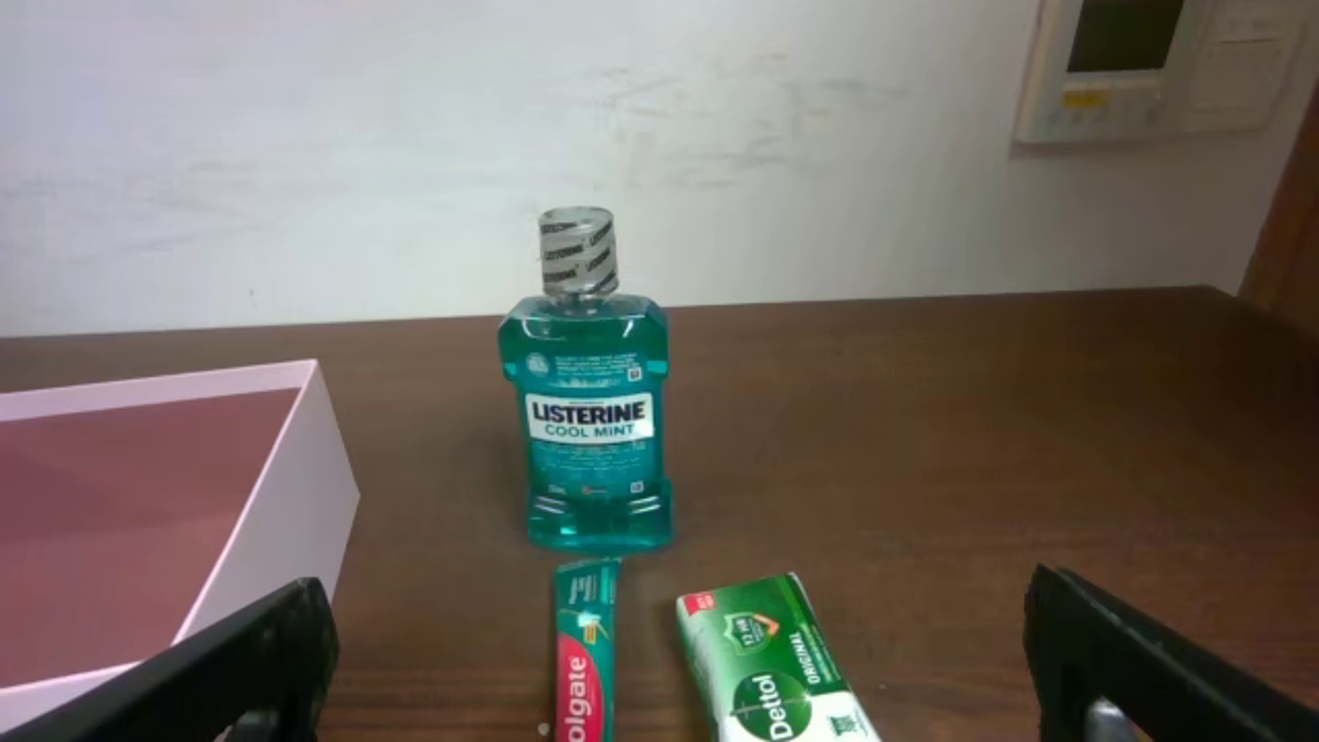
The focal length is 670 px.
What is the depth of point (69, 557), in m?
0.355
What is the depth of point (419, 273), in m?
0.614
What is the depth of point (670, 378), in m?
0.516
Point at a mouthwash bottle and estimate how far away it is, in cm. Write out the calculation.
Pixel: (588, 392)
Edge pixels: (512, 383), (665, 379)
Size in the image = √((665 - 512)² + (383 - 379)²) = 153 px
True size ≈ 7.2 cm
Distance = focal length × true size / size in the image = 670 × 7.2 / 153 = 31.5 cm
